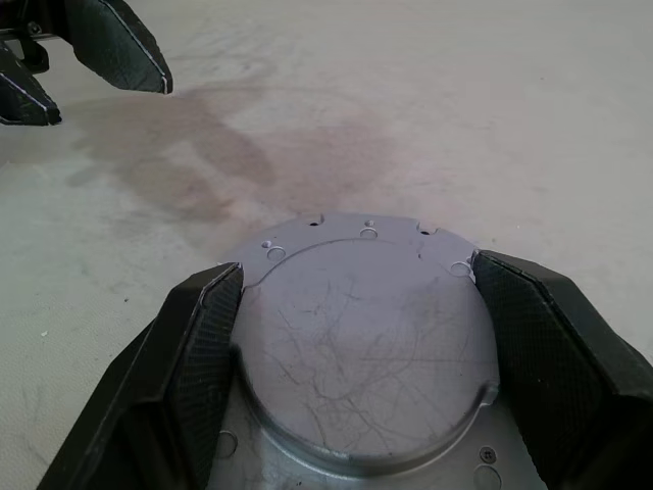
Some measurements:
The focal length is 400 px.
Depth of the surface at [250, 152] from the viewer? Give it in cm. Leave out the unit.
=> 22.3
Does the surface at [530, 441] lie farther from the camera than the surface at [157, 90]?
=> no
Is the surface at [216, 388] more in the foreground than the surface at [334, 177]?
=> yes
Which has the larger distance to the camera, the surface at [417, 308] or the surface at [560, 240]?
=> surface at [560, 240]
